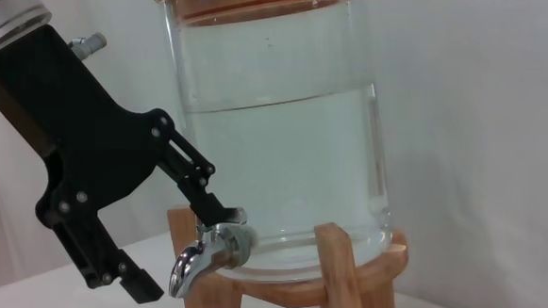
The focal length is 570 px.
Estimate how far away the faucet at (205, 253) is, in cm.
38.2
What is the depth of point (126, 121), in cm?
29.7
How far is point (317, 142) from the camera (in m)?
0.38
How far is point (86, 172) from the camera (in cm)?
28.6
